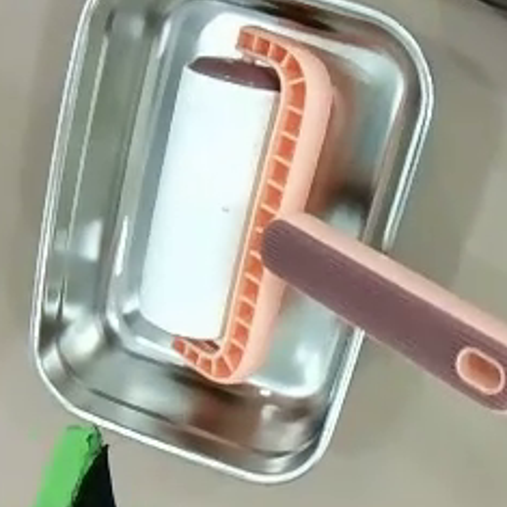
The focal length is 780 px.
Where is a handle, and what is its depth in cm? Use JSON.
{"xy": [402, 309], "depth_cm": 23.7}
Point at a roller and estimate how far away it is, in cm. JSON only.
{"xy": [234, 234], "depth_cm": 28.2}
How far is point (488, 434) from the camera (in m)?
0.337
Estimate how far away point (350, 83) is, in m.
0.300
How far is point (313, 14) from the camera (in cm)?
28.4
